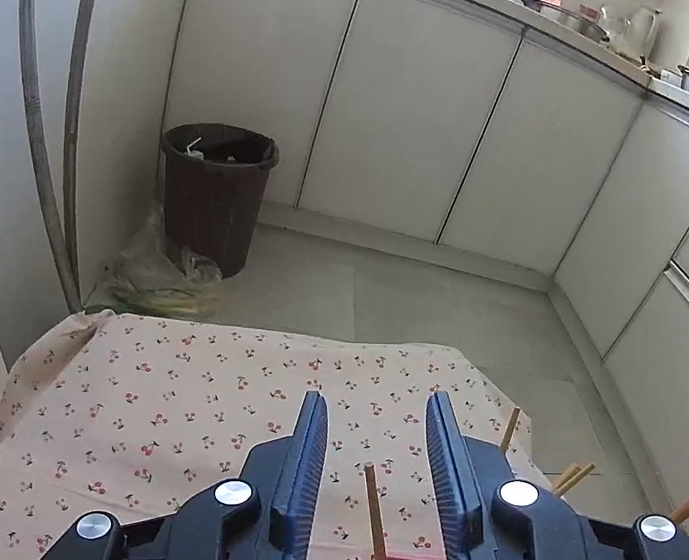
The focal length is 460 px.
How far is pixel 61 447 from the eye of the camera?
36.7 cm

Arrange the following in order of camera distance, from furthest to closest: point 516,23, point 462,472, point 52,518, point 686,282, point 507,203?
point 507,203 > point 516,23 > point 686,282 > point 52,518 > point 462,472

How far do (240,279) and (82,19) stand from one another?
0.750 m

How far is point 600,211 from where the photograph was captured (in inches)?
46.56

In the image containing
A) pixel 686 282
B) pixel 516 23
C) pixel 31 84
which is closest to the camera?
pixel 31 84

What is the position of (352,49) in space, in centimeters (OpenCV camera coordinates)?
(1.2, -54.8, 100.8)

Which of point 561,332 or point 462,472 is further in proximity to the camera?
point 561,332

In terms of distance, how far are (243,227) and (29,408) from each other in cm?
68.6

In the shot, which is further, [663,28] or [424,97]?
[663,28]

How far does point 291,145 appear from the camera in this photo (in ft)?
3.772

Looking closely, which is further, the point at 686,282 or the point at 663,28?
the point at 663,28

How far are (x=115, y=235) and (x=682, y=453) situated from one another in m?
1.315

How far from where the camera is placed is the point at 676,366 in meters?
0.792

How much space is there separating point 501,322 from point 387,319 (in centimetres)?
35.5

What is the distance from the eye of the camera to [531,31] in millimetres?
956

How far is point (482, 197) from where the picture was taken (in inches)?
48.30

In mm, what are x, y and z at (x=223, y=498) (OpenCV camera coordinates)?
(-23, 40, 76)

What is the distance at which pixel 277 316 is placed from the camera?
3.368 feet

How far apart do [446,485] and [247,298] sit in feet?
3.271

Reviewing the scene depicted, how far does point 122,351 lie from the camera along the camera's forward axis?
48.9cm

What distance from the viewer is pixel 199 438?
42.2 cm

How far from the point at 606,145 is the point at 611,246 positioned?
28.9 centimetres

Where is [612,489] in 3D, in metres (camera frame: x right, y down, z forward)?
(0.582, 0.461, 0.815)
